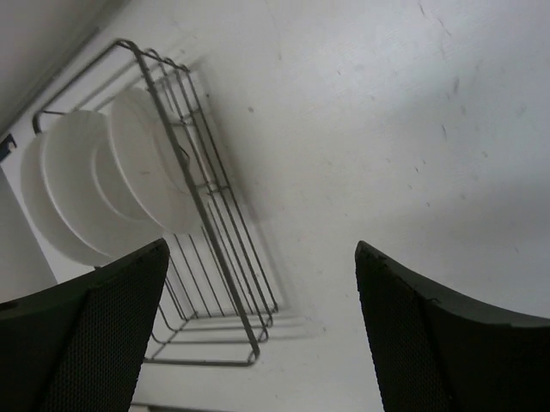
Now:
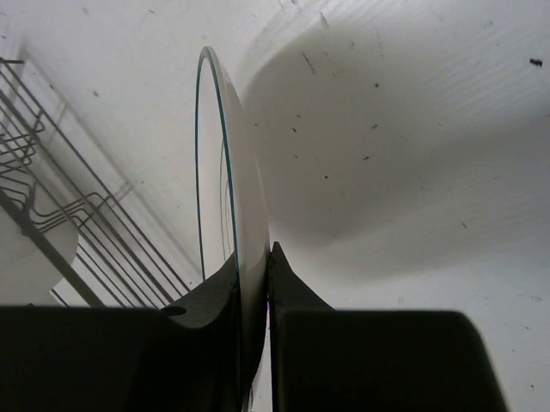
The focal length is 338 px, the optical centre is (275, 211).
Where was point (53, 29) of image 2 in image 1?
[239, 58]
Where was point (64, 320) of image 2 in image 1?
on the gripper
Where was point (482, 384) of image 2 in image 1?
on the gripper
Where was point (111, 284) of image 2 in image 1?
hidden
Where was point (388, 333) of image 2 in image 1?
on the gripper
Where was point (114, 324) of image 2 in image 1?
on the gripper
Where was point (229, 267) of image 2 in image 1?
on the gripper
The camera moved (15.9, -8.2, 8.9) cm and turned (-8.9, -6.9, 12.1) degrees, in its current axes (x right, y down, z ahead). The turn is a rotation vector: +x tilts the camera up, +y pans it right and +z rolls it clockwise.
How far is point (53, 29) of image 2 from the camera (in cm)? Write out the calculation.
In image 1: (239, 58)
Lens distortion: small
With the camera's turn undone = (239, 58) rotated by (8.9, 6.9, -12.1) degrees = (239, 0)
Shift in x = 239 − 53 = 186 px
Pixels from centre = 239 − 275 = -36 px
Depth = (focal length × move right − pixels from centre × move ahead) / shift = (338 × 15.9 − (-36) × 8.9) / 186 = (5374.2 − (-320.4)) / 186 = 5694.6 / 186 = 30.6 cm
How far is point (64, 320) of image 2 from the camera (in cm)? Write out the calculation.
In image 1: it moves with the camera, so can't triangulate
Depth ≈ 3.4 cm
